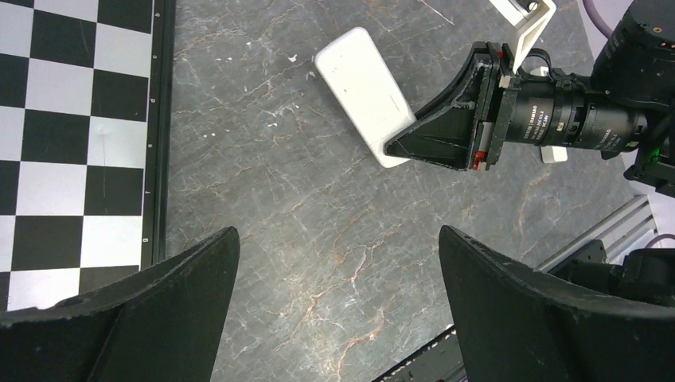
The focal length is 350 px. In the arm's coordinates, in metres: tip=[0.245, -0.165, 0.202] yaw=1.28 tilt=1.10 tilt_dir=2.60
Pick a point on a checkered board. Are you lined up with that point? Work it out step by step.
Checkered board: at (83, 47)
Where the gripper would land if lowered straight down: (249, 241)
Error right in the image ≈ -0.132 m
Error up in the image ≈ 0.138 m
Image right, in the arm's axes = (cos(yaw), sin(yaw)) = (cos(1.28), sin(1.28)) = (0.287, 0.958)
Image up, in the arm's axes = (-sin(yaw), cos(yaw)) = (-0.958, 0.287)
Move = error right · image right + error up · image up = -0.132 · (0.287, 0.958) + 0.138 · (-0.958, 0.287) = (-0.170, -0.087) m
Goal = tip + move = (0.245, -0.165) + (-0.170, -0.087) = (0.075, -0.252) m
Length of the move = √((-0.170)² + (-0.087)²) = 0.191 m
Lined up (within 0.02 m)? 0.191 ≥ 0.02, so no
